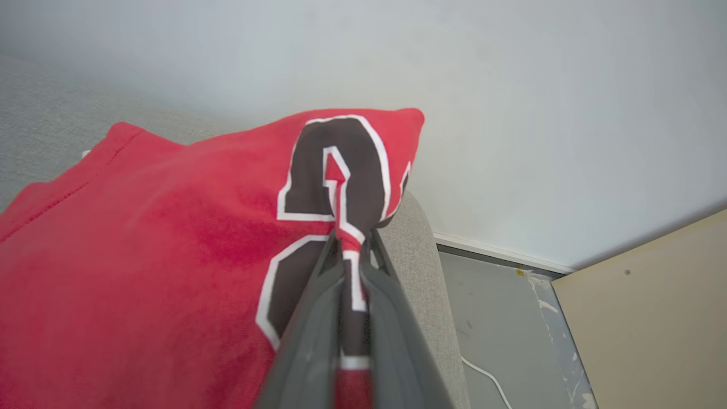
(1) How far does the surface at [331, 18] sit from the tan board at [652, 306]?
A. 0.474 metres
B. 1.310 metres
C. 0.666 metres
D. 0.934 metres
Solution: D
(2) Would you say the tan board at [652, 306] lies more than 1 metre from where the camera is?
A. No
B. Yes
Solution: A
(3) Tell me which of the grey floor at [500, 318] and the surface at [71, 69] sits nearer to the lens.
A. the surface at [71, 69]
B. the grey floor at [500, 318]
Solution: A
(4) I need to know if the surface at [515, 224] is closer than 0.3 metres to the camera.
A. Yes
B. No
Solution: B
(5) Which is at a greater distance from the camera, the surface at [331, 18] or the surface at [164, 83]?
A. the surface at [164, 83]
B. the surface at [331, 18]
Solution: A
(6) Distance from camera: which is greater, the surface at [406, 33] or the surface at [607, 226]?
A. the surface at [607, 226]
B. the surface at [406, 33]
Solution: A
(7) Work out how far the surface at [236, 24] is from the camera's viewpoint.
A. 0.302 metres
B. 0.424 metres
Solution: A
